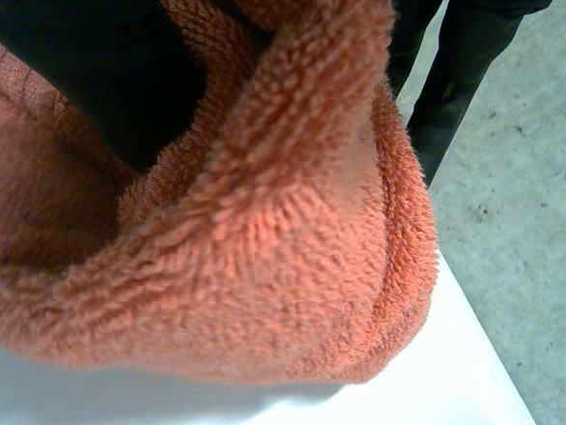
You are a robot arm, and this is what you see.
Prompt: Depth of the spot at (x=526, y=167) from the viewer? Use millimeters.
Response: It's roughly 495 millimeters from the lens.

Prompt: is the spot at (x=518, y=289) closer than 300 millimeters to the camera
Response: Nope

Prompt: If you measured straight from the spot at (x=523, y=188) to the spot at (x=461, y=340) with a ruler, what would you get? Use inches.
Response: ~9.4 inches

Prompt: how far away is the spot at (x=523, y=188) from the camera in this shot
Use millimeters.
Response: I'd estimate 496 millimeters.

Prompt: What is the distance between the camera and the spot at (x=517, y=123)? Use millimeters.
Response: About 505 millimeters from the camera.

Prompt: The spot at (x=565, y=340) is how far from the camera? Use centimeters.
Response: The spot at (x=565, y=340) sits about 45.7 centimeters away.

